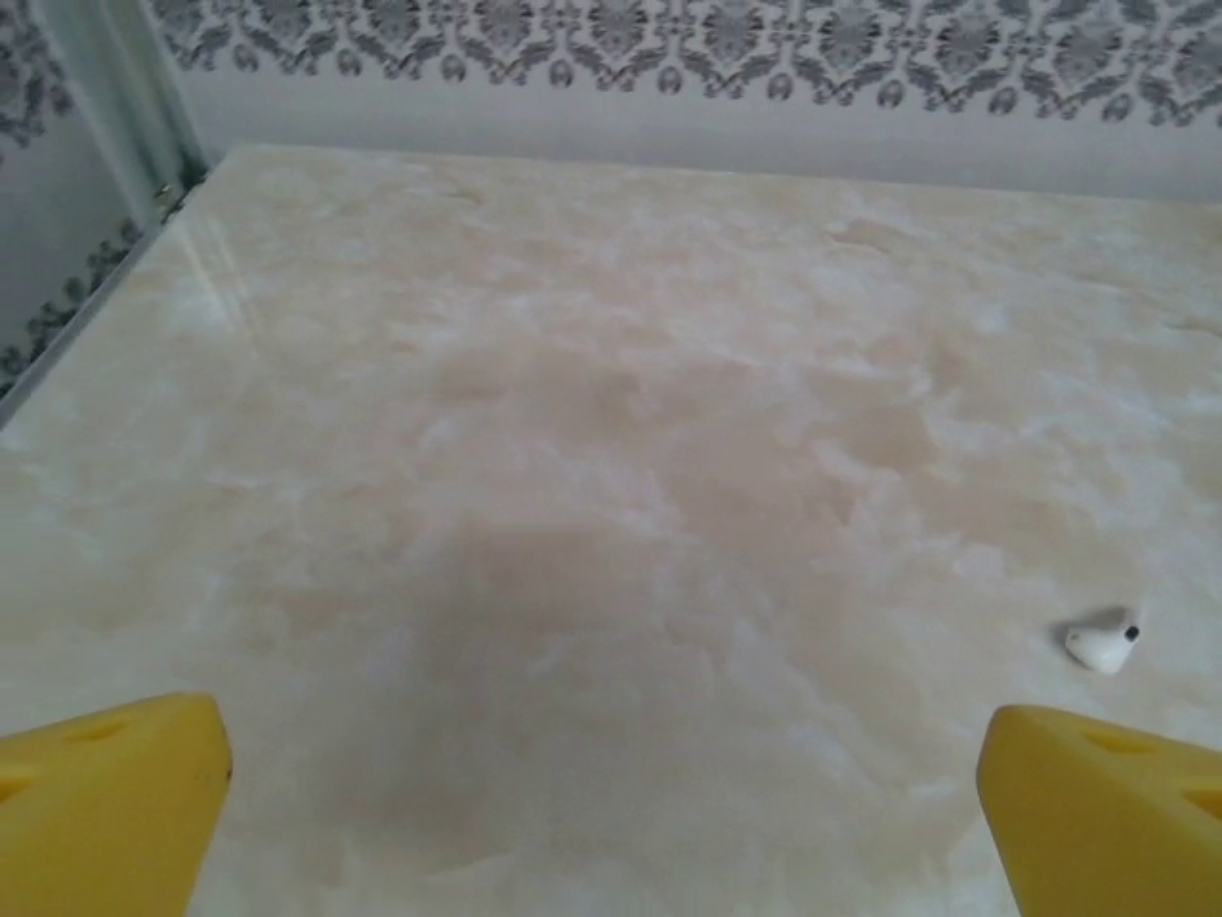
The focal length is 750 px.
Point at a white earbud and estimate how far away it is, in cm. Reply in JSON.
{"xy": [1106, 642], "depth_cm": 22.9}
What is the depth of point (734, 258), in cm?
37.4
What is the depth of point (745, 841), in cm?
20.3
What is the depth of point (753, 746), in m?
0.219
